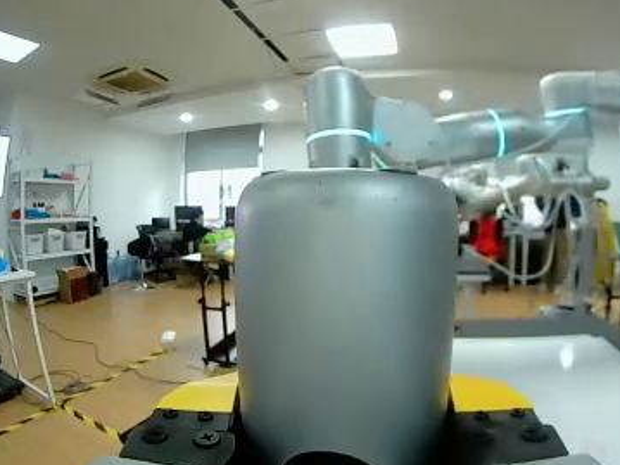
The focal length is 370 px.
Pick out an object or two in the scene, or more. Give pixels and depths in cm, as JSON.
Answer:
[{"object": "probe", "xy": [346, 294], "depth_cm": 6.8}]

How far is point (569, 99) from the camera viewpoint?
1.802ft

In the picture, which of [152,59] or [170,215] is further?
[170,215]

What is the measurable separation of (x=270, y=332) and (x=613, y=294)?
280.4 cm

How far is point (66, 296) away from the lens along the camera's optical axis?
3.65 m

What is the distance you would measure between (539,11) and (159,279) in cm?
580.0

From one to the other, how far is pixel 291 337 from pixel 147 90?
4872 millimetres

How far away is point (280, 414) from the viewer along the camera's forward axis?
0.234ft

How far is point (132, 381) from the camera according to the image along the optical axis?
1.99m

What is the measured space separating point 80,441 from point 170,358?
45.43 inches

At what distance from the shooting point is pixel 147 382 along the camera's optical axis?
2.00 m

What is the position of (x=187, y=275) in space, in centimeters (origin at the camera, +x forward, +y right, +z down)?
(541.9, -190.2, 67.0)

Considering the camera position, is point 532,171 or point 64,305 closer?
point 532,171

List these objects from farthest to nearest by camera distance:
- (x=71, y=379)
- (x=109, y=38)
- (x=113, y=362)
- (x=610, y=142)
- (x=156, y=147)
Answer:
1. (x=156, y=147)
2. (x=610, y=142)
3. (x=109, y=38)
4. (x=113, y=362)
5. (x=71, y=379)

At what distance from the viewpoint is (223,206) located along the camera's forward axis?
5.46 meters

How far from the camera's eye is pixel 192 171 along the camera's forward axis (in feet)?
18.49

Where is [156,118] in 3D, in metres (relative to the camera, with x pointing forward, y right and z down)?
(4.938, -2.327, -1.660)

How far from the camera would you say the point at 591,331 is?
1.903ft
